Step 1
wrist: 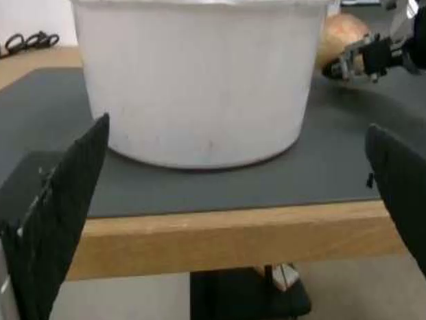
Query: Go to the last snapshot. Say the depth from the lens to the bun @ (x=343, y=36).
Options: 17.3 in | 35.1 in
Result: 17.3 in
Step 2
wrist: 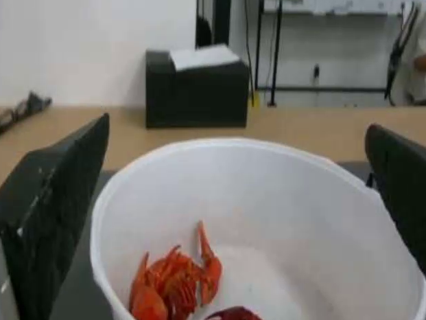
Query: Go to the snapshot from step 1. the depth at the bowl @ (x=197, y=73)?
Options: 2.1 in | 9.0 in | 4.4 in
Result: 9.0 in
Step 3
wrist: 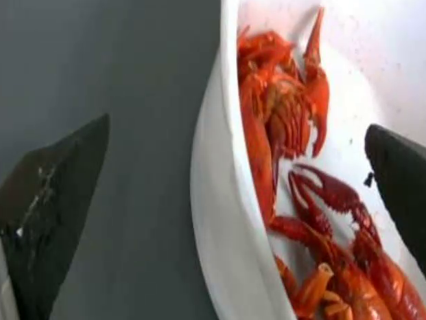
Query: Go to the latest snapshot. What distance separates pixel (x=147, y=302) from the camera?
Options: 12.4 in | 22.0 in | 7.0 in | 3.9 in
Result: 7.0 in
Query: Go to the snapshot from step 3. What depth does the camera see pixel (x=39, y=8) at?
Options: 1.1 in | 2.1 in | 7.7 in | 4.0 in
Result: 7.7 in
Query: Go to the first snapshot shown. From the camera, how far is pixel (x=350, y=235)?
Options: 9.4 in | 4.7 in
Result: 9.4 in
